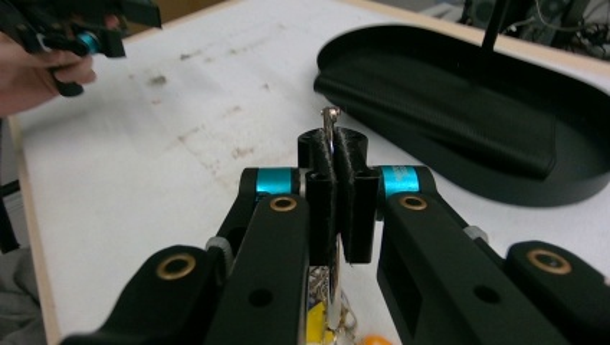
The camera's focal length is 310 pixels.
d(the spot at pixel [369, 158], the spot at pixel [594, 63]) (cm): 32
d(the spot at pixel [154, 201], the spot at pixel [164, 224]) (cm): 3
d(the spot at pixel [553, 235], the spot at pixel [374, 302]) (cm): 13
